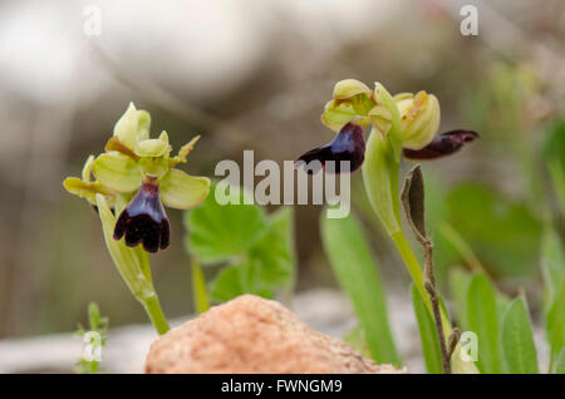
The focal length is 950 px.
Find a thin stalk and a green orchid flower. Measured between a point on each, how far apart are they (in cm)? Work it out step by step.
Thin stalk: at (435, 304), depth ≈ 17.6 cm
Green orchid flower: at (138, 200), depth ≈ 17.5 cm
Offset across the image ≈ 5.8 cm
Depth offset = 17.6 − 17.5 = 0.1 cm
Total distance = √(offset across the image² + depth offset²) = √(5.8² + 0.1²) = 5.8 cm
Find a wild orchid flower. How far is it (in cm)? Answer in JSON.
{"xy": [384, 157], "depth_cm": 17.9}
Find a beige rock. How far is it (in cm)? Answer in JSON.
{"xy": [254, 343], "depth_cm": 15.8}
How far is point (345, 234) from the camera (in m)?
0.252
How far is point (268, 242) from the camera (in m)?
0.241
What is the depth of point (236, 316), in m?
0.160
